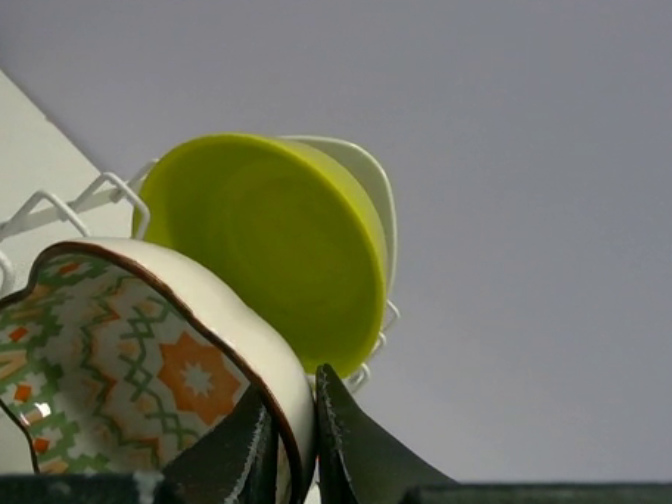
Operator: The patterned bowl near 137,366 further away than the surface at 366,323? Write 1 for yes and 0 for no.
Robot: 0
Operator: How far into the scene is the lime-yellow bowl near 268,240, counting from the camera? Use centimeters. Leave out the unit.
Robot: 26.5
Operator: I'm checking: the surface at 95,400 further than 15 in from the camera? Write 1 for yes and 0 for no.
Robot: 0
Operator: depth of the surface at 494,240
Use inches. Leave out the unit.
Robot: 23.8
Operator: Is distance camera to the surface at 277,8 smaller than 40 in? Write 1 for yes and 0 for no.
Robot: 1
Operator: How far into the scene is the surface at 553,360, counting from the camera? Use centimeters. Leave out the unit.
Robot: 62.4
